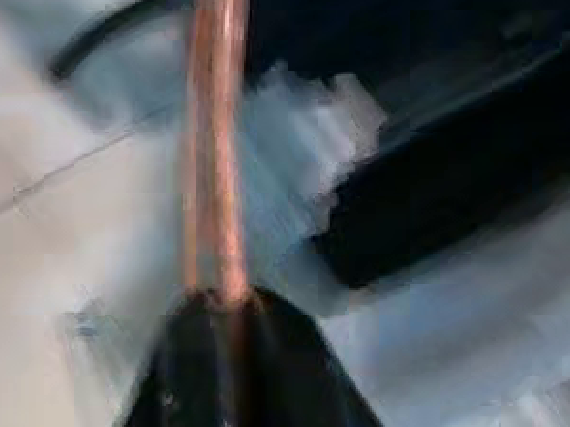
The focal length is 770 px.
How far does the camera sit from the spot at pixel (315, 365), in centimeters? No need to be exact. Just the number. 8
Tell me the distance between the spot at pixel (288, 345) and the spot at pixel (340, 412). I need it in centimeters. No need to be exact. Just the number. 1
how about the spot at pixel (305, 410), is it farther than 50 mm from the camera Yes.
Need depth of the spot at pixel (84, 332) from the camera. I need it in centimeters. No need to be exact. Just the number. 91
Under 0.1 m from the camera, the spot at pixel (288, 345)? Yes.
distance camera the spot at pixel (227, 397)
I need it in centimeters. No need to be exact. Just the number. 8
